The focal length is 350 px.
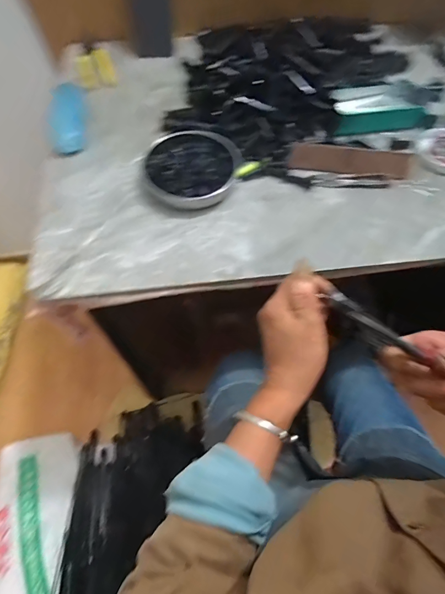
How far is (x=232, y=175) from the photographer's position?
1.788ft

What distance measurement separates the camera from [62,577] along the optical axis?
912 mm

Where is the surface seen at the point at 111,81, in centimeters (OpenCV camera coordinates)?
(-21.1, -40.9, 70.4)

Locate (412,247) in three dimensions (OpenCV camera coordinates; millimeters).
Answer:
(266, -68, 487)

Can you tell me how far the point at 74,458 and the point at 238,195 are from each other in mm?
1008

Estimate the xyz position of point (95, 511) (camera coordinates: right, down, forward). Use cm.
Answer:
(-36.0, 61.2, 96.3)

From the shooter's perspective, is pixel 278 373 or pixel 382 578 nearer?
pixel 382 578

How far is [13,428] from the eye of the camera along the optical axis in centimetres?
117.2

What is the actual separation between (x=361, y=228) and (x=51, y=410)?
117.5cm

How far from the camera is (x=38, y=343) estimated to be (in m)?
1.273

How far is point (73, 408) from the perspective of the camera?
1181 mm

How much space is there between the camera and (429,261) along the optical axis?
483 millimetres

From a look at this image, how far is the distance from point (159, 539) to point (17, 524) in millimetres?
978

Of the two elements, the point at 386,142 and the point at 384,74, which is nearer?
the point at 386,142

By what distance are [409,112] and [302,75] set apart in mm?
190

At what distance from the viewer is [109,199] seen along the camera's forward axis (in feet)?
1.756

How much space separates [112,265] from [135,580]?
349mm

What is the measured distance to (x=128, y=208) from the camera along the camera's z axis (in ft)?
1.713

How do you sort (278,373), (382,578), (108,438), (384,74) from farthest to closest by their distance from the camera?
(108,438)
(384,74)
(278,373)
(382,578)

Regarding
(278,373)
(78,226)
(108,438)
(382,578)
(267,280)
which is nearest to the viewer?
(382,578)

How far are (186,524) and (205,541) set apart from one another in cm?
2.1

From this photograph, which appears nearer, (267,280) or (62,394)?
(267,280)

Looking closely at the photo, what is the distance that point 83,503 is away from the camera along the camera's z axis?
100.2cm
